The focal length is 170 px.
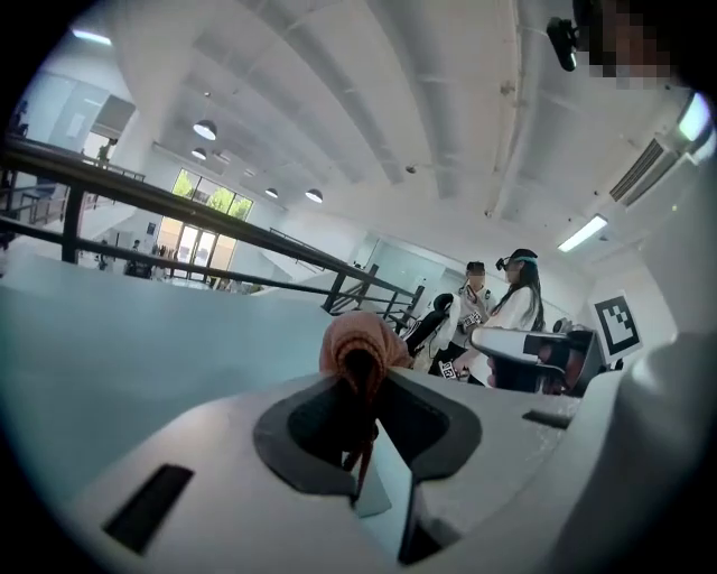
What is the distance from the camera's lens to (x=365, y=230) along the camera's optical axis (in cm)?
504.0

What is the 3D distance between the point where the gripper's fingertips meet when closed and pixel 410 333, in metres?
1.396

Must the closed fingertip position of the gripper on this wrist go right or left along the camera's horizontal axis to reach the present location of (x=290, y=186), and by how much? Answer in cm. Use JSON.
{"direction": "left", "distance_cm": 243.9}

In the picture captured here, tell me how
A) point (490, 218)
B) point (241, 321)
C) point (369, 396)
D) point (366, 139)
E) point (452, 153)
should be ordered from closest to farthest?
point (369, 396) < point (241, 321) < point (452, 153) < point (366, 139) < point (490, 218)

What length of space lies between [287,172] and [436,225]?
4.729 meters

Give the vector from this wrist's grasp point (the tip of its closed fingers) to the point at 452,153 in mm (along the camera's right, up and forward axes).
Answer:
(1639, 2469, 2230)

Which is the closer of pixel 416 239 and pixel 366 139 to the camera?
pixel 366 139

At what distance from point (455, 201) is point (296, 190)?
16.793ft

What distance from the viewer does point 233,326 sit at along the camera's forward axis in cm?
52.3

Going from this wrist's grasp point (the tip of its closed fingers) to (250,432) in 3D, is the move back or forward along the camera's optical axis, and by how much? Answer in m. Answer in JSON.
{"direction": "back", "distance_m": 0.069}

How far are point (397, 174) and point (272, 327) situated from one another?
4.405 m

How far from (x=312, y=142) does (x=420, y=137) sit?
2.497 meters

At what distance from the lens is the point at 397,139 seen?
2.608 meters

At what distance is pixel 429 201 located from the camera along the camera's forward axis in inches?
164.54

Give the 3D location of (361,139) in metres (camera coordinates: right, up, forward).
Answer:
(0.032, 3.146, 2.921)

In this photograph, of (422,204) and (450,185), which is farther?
(422,204)

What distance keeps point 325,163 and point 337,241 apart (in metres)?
2.405

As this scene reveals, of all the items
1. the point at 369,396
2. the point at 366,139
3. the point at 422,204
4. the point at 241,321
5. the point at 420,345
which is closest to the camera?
the point at 369,396

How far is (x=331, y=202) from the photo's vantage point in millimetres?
5566

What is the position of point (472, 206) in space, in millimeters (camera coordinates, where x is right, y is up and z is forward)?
(2729, 1974, 3458)

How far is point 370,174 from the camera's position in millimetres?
4072

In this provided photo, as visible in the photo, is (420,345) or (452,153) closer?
(420,345)

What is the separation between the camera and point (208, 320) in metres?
0.477

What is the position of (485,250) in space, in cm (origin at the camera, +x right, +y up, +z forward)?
(304.4, 90.7, 351.6)

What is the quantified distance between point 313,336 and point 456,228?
14.690 ft

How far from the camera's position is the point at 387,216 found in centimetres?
468.8

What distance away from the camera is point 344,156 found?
11.725 feet
